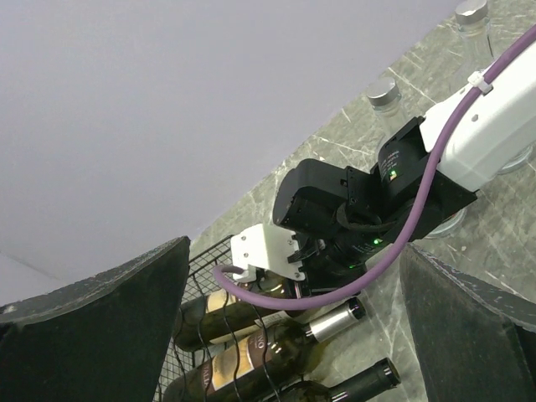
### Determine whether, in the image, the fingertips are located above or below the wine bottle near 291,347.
above

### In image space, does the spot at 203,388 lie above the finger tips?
no

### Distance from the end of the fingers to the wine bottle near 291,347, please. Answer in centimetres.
~34.3cm

